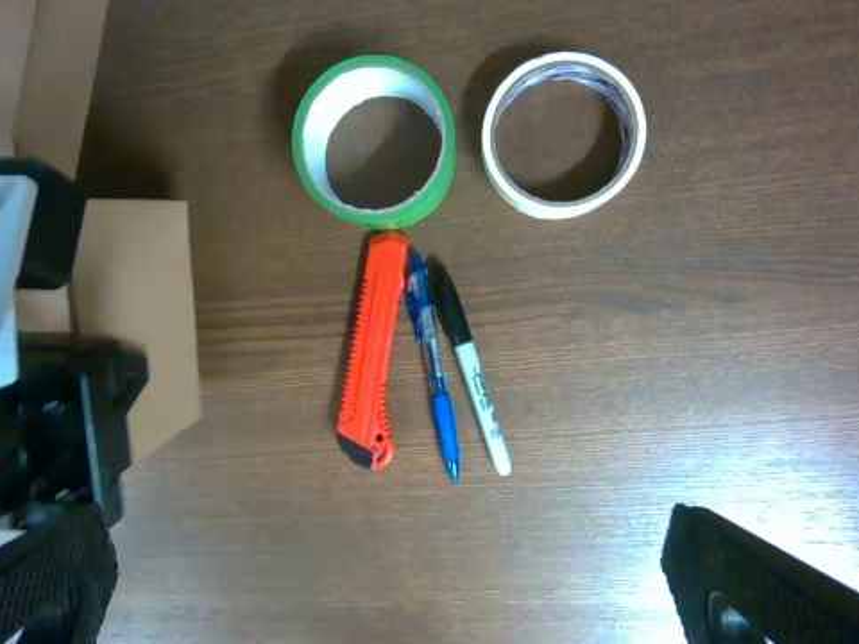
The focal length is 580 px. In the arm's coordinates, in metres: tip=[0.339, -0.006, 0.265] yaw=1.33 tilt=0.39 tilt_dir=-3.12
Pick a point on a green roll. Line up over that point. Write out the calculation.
Green roll: pixel (369, 77)
Going straight down, the gripper lands at: (444, 353)
Offset right in the picture: about -0.043 m
Offset up in the picture: about 0.161 m
Picture right, in the arm's axes = (cos(yaw), sin(yaw)) = (cos(1.33), sin(1.33)) = (0.238, 0.971)
Picture up, in the arm's axes = (-sin(yaw), cos(yaw)) = (-0.971, 0.238)
Move = offset right * picture right + offset up * picture up = -0.043 * (0.238, 0.971) + 0.161 * (-0.971, 0.238) = (-0.167, -0.003) m
Goal = tip + move = (0.339, -0.006) + (-0.167, -0.003) = (0.172, -0.009) m
Length of the move = sqrt((-0.167)^2 + (-0.003)^2) = 0.167 m
Already lined up (within 0.02 m)? 0.167 >= 0.02, so no
